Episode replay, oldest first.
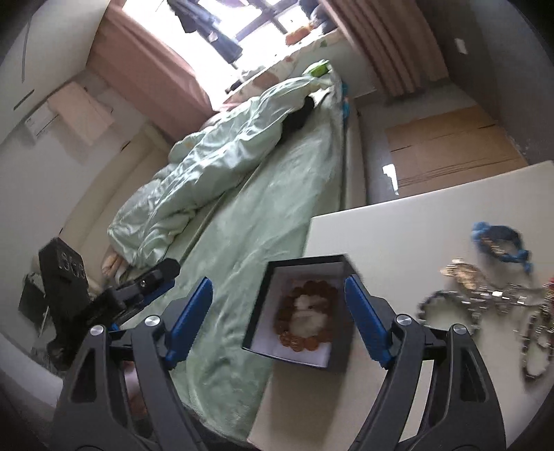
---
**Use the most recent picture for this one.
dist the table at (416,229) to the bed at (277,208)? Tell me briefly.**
approx 11.4 inches

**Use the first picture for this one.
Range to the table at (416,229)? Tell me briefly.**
8.9 inches.

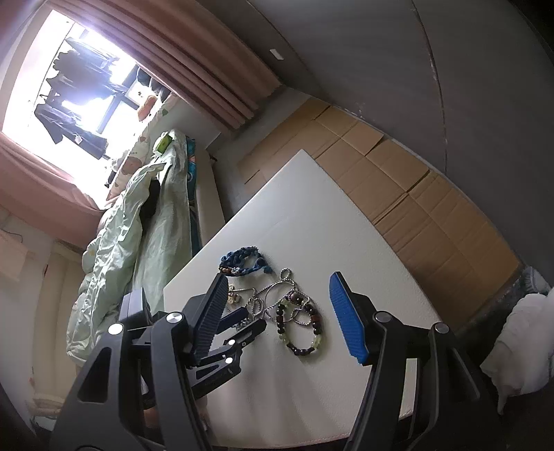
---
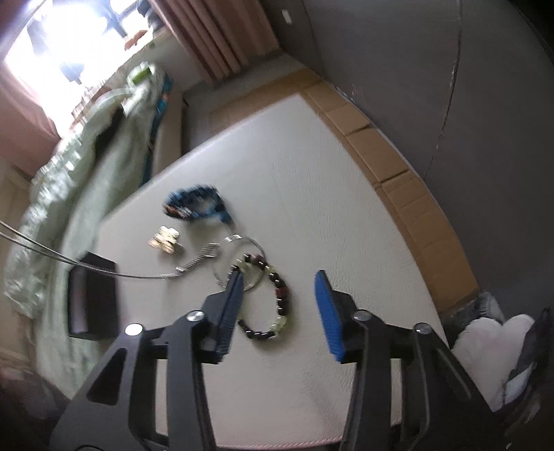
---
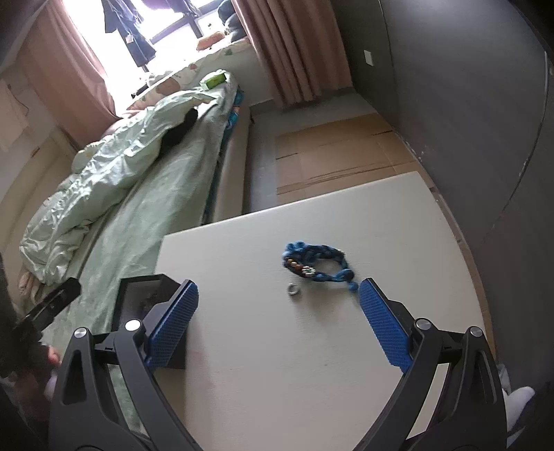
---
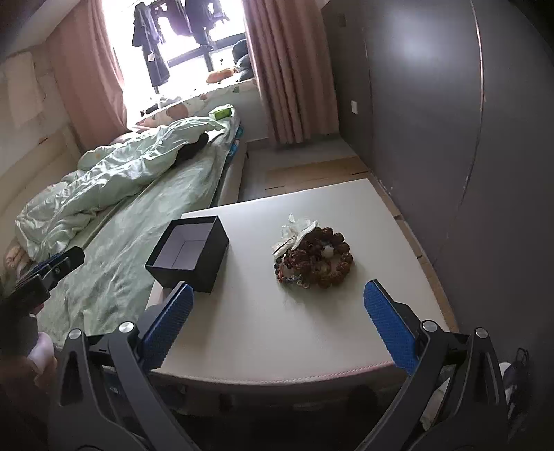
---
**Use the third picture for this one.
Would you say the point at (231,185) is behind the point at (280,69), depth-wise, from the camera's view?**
no

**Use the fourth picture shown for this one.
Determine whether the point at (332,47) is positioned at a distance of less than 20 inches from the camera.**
no

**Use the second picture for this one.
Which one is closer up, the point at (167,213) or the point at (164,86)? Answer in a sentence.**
The point at (167,213) is closer.

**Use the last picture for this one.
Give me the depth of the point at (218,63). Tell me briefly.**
78.9 inches, roughly.

